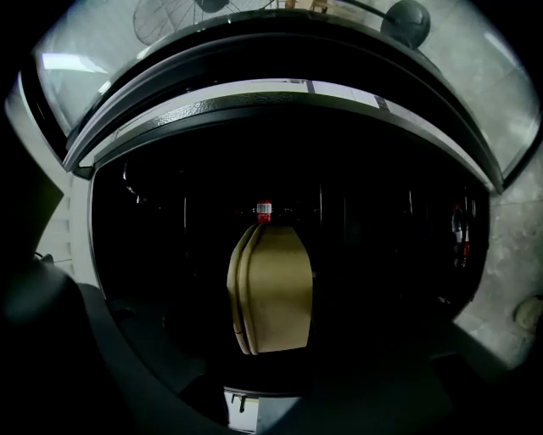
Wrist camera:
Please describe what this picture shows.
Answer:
A wide-angle view shows a very dark area with a curved, light-coloured rim, a tan rounded object in the middle, small red spots, and a pale floor around the outside.
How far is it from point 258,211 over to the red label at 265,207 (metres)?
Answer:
roughly 0.018 m
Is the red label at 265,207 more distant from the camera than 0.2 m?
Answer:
yes
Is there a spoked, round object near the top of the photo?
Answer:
Yes, a round object with thin spokes is partly visible near the top.
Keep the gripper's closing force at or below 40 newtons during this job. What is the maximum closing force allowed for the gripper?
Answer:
40 newtons
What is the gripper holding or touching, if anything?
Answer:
It's too dark to tell whether the gripper is holding or touching anything.
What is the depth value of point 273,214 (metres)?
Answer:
roughly 0.301 m
